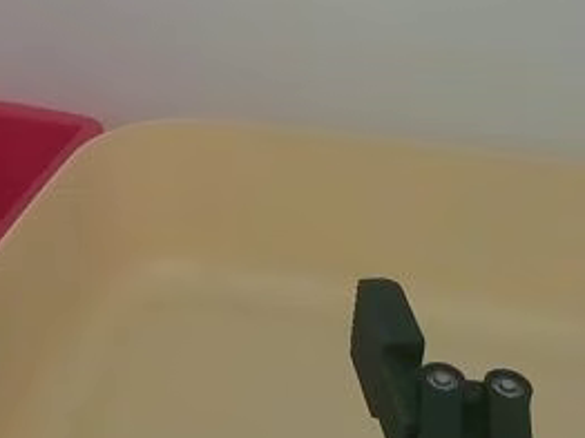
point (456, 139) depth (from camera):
41.7 cm.
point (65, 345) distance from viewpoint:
35.7 cm.
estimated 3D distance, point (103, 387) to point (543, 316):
19.2 cm.
